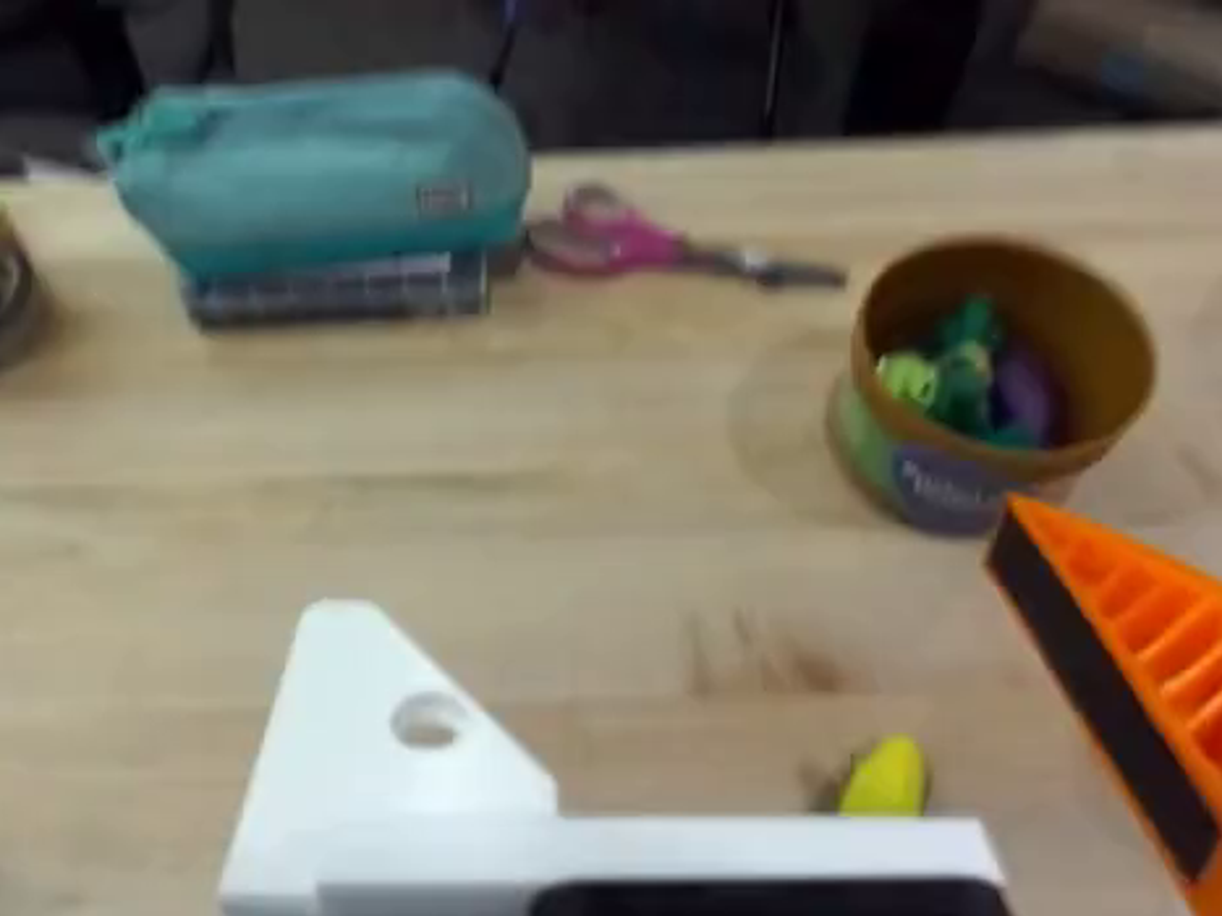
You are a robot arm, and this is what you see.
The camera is 461 mm above the table.
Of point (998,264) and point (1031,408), point (998,264) is higher.
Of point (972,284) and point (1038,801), point (972,284) is higher.
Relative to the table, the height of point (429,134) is 107 mm.
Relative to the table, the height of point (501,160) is 85 mm.
